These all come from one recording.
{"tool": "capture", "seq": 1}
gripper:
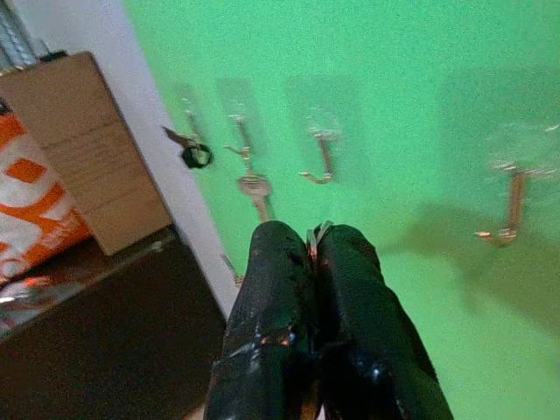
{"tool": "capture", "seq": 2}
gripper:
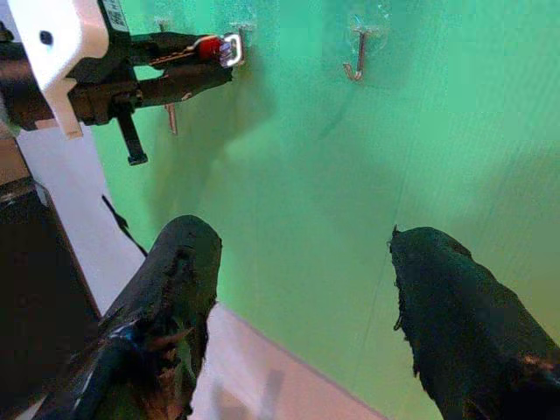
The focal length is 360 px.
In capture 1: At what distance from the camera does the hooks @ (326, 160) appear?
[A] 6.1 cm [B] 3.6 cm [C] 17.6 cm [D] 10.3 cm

[C] 17.6 cm

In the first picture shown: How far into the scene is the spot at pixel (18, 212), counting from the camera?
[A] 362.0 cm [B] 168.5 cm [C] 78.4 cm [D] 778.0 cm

[C] 78.4 cm

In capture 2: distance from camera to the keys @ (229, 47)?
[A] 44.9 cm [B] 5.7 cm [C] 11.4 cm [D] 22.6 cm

[D] 22.6 cm

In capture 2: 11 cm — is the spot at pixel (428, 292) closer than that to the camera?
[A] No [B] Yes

[B] Yes

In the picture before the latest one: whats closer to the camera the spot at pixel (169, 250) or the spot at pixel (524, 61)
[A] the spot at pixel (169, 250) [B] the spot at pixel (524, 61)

[B] the spot at pixel (524, 61)

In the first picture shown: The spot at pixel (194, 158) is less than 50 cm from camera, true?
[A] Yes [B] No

[A] Yes

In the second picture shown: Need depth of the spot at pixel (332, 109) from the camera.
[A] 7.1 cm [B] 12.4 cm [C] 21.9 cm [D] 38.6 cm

[C] 21.9 cm

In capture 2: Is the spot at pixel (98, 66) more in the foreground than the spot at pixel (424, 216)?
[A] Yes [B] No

[A] Yes

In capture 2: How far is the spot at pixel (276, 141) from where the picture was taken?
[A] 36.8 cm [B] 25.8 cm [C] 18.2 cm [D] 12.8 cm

[B] 25.8 cm

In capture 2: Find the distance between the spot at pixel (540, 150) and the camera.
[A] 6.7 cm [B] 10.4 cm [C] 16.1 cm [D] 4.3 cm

[C] 16.1 cm

